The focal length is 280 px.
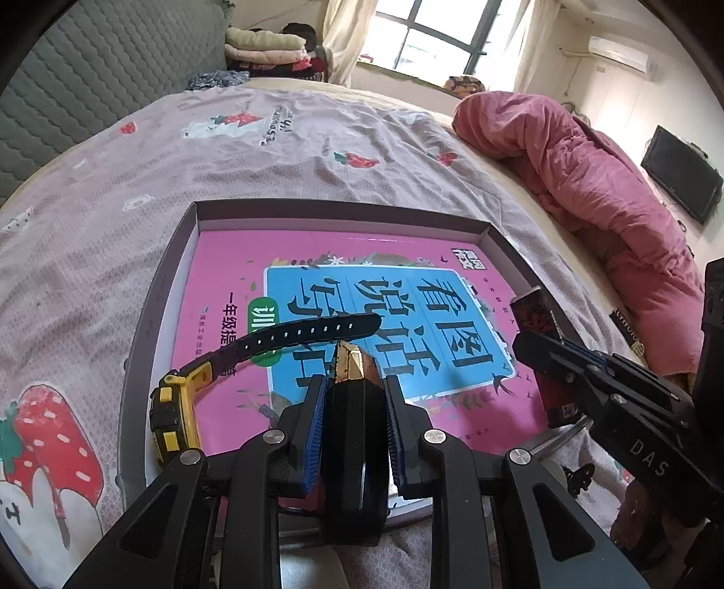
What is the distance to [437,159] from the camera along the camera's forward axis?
511 millimetres

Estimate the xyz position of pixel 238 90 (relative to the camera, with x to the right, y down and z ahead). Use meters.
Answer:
(-0.365, -0.672, 0.596)

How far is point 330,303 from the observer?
187 mm

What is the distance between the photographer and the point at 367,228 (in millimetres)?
250

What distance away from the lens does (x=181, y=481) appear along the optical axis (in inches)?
2.08

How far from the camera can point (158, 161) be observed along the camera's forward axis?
26.7cm

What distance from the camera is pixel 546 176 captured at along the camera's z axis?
576 mm

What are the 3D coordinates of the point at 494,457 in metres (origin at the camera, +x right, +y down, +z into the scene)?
(0.043, 0.046, 0.071)

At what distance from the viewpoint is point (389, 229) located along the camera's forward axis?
256mm

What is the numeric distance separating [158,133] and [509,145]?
2.983 feet

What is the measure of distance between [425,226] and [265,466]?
25.6 cm

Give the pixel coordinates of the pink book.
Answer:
(226, 263)

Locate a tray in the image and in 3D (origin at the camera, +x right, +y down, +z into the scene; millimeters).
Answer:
(159, 290), at (-115, -12, 132)

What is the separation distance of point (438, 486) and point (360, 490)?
0.03 metres

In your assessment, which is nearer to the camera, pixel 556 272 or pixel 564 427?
pixel 564 427

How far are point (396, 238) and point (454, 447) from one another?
21.6cm

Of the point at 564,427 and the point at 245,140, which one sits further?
the point at 245,140

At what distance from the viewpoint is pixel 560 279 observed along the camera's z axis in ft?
1.02

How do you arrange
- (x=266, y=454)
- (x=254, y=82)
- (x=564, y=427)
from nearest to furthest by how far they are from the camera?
(x=266, y=454)
(x=564, y=427)
(x=254, y=82)
